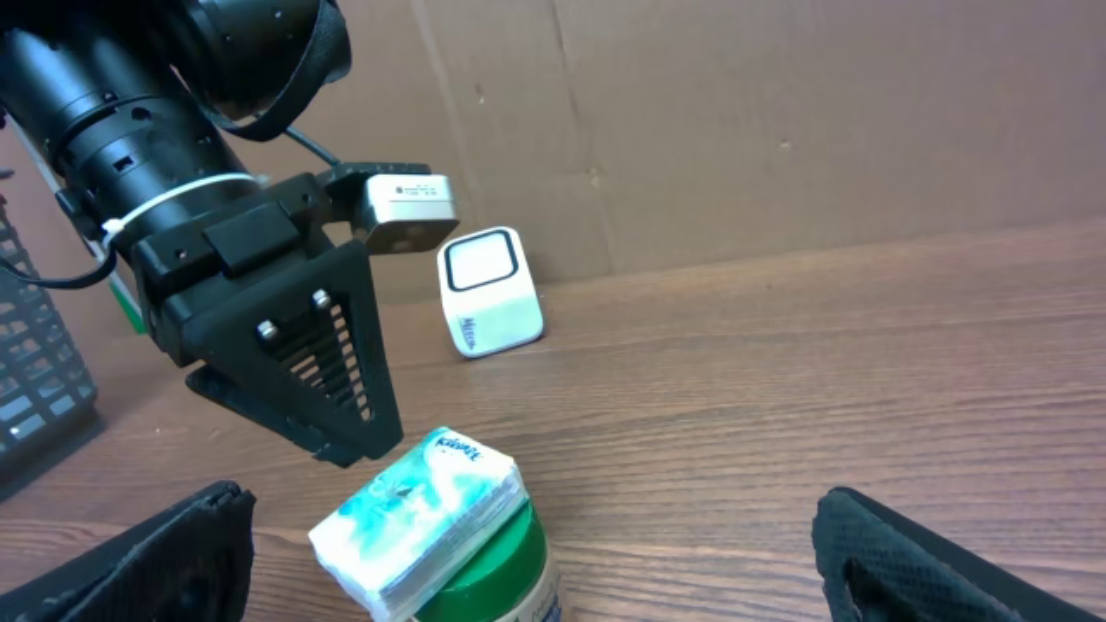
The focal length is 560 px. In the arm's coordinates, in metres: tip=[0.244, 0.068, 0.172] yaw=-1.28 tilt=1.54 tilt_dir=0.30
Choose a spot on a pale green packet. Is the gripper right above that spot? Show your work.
Pale green packet: at (401, 536)
Where the gripper would land: below the image
Error right in the image ≈ -0.077 m
Error up in the image ≈ 0.080 m
Image right, in the arm's axes = (cos(yaw), sin(yaw)) = (cos(-1.28), sin(-1.28)) = (0.287, -0.958)
Image up, in the arm's axes = (-sin(yaw), cos(yaw)) = (0.958, 0.287)
Move = error right · image right + error up · image up = -0.077 · (0.287, -0.958) + 0.080 · (0.958, 0.287) = (0.055, 0.097) m
Goal = tip + move = (0.244, 0.068) + (0.055, 0.097) = (0.299, 0.165) m
Length of the move = √(0.055² + 0.097²) = 0.112 m
Lined up (within 0.02 m)? 0.112 ≥ 0.02, so no
